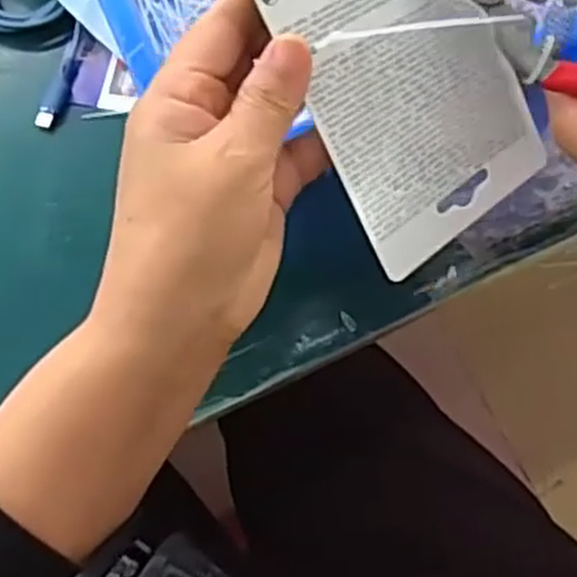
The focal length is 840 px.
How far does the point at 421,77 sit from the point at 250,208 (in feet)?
0.320

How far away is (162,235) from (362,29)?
0.369ft

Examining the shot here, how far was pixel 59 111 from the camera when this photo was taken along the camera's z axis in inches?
17.49

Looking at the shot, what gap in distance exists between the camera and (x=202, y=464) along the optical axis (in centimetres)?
65.5

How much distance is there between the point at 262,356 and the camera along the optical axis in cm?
41.6

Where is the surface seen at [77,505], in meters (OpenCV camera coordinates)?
(-0.066, 0.066, 0.291)

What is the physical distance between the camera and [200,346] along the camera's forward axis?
29.4cm

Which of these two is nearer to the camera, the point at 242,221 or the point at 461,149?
the point at 242,221

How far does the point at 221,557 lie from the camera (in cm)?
63.2

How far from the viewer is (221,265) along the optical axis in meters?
0.283

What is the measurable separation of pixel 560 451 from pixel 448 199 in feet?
2.793

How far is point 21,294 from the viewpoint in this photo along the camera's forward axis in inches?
16.69

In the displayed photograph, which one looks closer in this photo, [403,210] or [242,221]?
[242,221]

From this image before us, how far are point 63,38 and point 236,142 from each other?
0.226m

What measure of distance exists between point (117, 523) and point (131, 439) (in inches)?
1.64

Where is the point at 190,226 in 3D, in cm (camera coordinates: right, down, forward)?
(-3.1, -2.1, 27.5)

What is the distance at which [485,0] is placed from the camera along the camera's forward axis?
0.312 meters

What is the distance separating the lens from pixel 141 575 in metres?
0.296

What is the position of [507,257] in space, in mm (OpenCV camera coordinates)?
(113, -17, 429)

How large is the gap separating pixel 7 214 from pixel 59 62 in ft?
0.289
